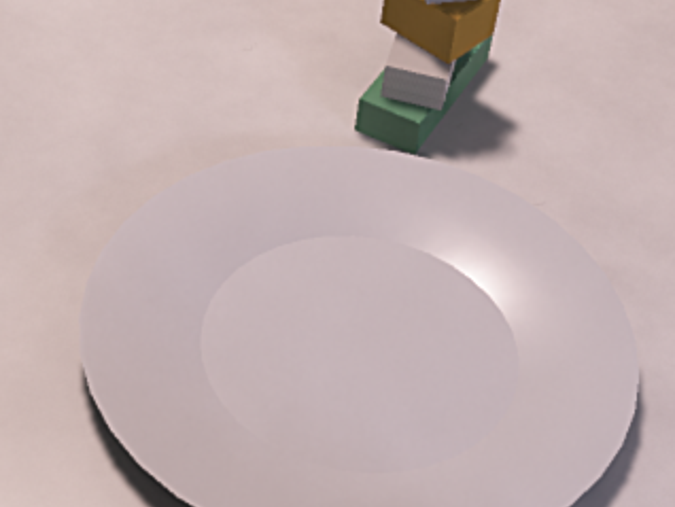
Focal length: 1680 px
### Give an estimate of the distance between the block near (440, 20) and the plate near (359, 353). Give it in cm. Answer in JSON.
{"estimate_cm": 20.1}

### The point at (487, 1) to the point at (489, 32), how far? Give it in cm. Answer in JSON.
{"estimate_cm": 2.8}

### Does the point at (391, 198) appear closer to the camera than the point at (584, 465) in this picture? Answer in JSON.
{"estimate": false}

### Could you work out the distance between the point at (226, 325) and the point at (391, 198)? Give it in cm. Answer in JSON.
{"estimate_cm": 12.5}

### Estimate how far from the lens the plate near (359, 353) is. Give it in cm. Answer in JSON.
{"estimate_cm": 81.5}

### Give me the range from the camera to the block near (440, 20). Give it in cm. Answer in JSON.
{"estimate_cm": 90.5}

